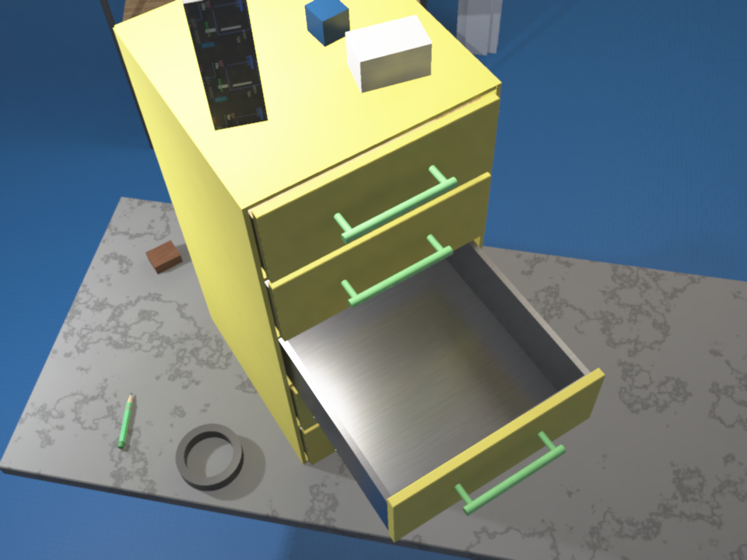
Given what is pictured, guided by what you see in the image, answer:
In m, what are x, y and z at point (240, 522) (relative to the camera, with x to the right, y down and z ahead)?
(-0.291, 0.529, 1.954)

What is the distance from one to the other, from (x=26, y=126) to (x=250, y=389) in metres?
1.595

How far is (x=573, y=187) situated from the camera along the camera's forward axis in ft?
8.076

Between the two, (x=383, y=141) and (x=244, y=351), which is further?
(x=244, y=351)

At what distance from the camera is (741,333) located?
1489mm

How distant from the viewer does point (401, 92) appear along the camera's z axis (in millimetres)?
951

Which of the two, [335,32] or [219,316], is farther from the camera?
[219,316]

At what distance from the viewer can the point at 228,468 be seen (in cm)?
135.5

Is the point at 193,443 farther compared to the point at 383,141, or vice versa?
the point at 193,443

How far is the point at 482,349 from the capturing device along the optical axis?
1.192 metres

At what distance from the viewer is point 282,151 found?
35.76 inches

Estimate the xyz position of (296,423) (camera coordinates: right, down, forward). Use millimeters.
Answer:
(-108, 203, 1265)

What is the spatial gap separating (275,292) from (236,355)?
1.716ft

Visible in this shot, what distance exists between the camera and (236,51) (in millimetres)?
850

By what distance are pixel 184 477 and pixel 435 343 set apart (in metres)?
0.451

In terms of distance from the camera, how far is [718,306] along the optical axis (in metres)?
1.519

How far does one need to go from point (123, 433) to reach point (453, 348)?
56.5 centimetres

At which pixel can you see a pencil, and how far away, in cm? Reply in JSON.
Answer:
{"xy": [125, 423], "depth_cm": 141.9}
